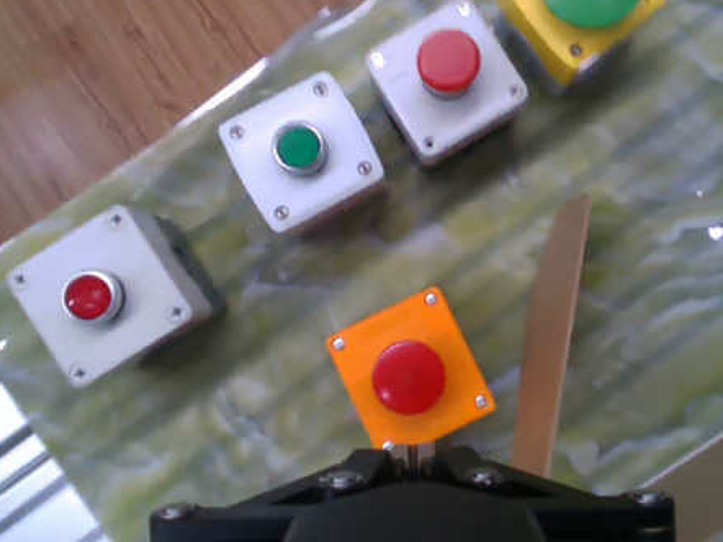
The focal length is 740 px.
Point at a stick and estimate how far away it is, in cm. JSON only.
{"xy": [547, 359], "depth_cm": 39.8}
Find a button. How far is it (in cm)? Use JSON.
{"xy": [409, 374], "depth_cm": 39.1}
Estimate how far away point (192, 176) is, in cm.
48.4
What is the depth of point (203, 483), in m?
0.472
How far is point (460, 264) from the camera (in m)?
0.482
